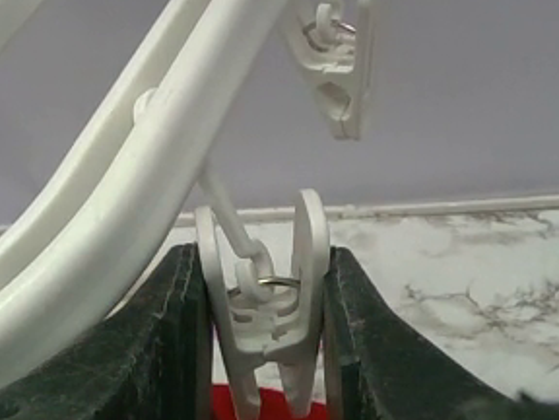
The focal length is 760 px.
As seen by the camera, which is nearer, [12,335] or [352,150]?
[12,335]

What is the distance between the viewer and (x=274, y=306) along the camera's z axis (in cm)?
13.7

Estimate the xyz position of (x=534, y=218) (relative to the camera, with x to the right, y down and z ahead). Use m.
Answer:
(0.228, 0.007, 0.675)

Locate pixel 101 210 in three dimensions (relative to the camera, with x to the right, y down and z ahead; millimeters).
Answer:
(-24, 0, 106)

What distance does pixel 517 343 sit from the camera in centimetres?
60.4

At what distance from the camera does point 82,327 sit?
0.104 meters

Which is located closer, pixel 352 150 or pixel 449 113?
pixel 449 113

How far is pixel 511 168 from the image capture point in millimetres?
675

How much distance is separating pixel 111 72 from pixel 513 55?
13.29 inches

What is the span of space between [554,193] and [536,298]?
113mm

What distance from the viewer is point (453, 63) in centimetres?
59.4

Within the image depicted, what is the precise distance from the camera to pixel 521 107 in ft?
2.022

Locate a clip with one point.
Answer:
[268,310]

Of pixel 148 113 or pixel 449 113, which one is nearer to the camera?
pixel 148 113

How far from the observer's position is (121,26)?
617mm

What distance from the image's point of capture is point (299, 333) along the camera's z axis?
13.7 centimetres

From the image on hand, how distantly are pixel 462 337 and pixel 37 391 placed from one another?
1.883ft

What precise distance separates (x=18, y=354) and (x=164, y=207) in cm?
2.8
